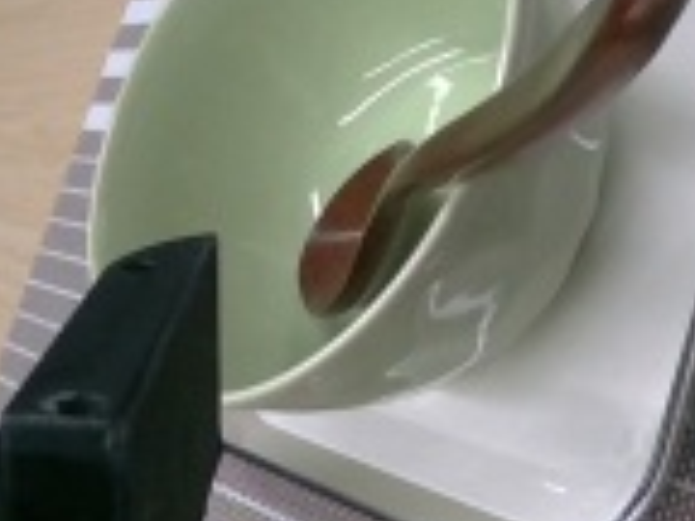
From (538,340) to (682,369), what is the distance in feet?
0.152

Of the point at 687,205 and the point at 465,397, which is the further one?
the point at 465,397

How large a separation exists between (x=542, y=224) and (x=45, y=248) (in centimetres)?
26.8

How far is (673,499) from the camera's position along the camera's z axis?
0.197 meters

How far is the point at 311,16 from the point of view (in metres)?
0.253

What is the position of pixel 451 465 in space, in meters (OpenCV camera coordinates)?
(0.023, 0.045, 0.233)

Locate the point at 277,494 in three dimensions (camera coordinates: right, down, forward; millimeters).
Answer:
(-18, 61, 274)

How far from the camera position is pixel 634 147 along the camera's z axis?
223 mm

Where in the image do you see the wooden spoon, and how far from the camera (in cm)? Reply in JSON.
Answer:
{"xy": [494, 118], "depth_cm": 14.7}

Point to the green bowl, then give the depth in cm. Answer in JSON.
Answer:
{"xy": [301, 118], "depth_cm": 26.4}

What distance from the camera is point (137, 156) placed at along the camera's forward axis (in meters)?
0.251

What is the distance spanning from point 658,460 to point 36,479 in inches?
5.49

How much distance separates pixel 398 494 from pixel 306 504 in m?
0.039

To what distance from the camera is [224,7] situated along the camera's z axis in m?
0.252

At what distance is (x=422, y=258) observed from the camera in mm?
167

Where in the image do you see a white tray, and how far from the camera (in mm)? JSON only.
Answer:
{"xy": [596, 451], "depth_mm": 208}

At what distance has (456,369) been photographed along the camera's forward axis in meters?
0.208

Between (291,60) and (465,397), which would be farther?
(291,60)

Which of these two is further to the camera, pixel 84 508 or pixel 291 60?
pixel 291 60

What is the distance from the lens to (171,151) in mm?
254
